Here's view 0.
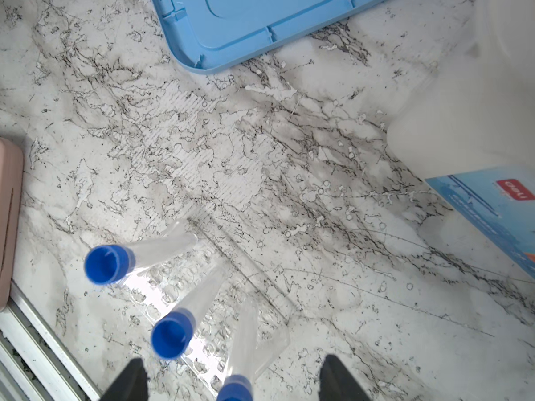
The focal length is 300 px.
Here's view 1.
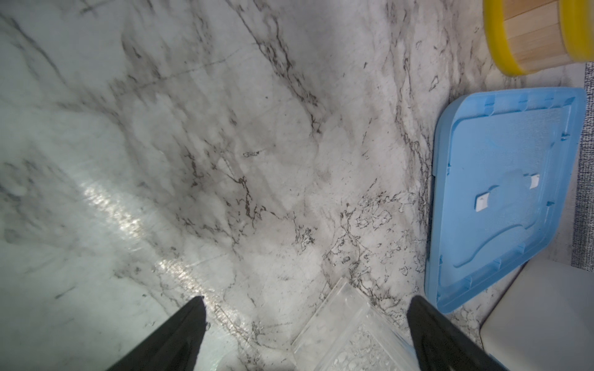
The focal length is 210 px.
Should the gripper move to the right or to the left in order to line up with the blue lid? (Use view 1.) right
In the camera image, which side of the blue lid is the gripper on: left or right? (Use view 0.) right
